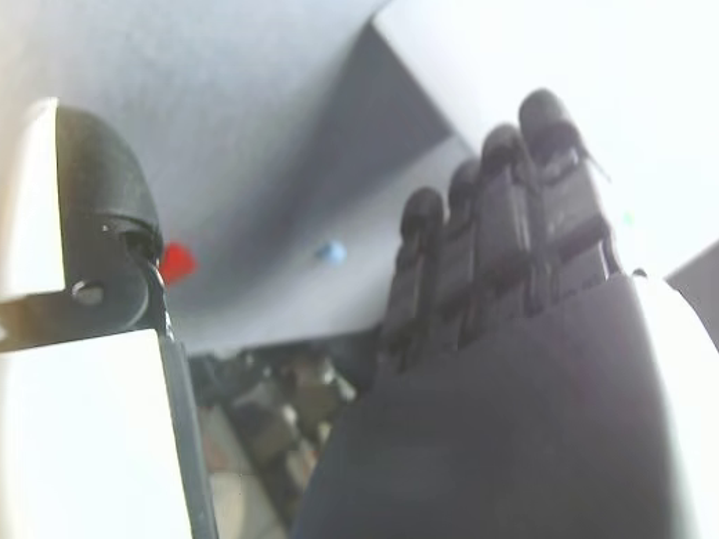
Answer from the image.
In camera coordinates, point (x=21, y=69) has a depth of 17.8 centimeters.
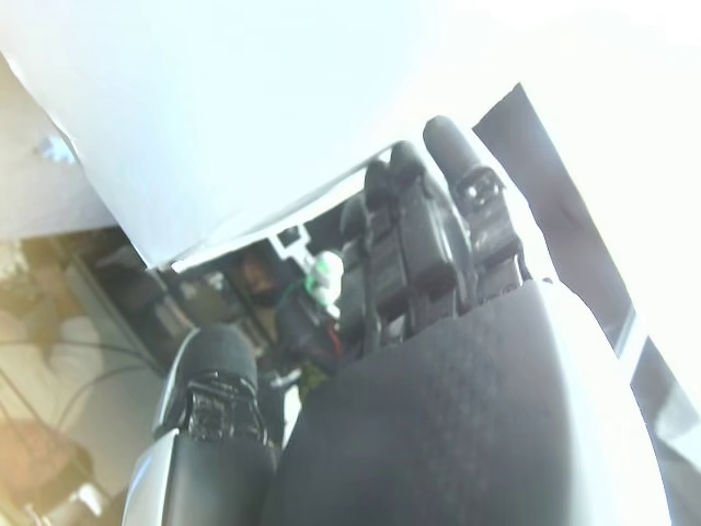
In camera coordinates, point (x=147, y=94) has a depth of 8.8 centimeters.
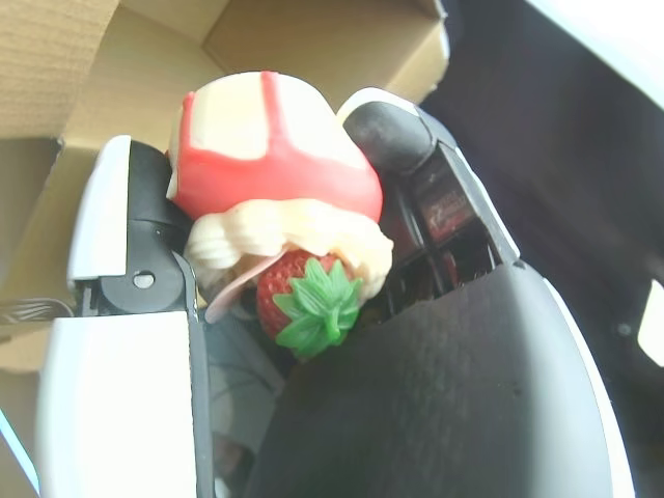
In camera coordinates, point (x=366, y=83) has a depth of 25.0 centimeters.
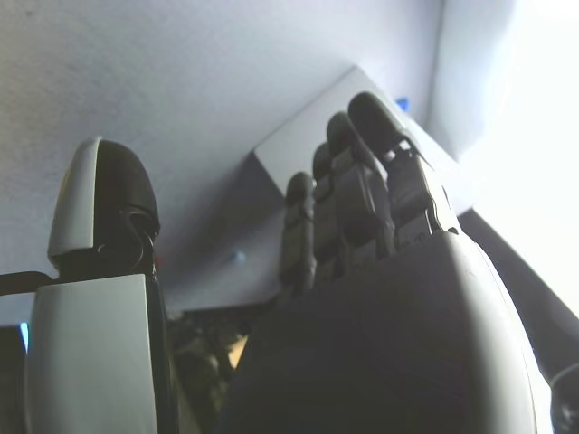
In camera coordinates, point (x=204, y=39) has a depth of 20.7 centimeters.
